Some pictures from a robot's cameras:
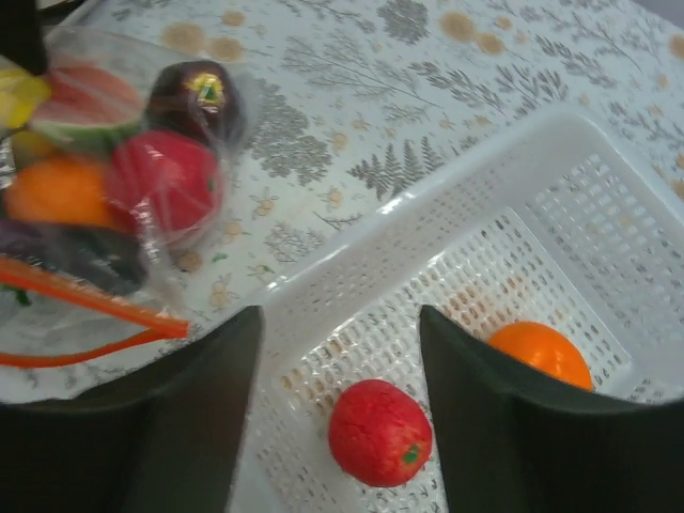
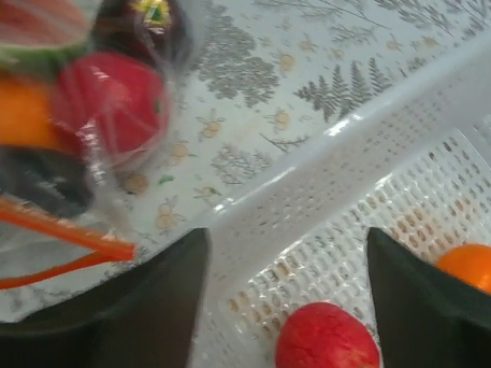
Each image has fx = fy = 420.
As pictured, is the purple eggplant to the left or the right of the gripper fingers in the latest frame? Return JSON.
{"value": "left"}
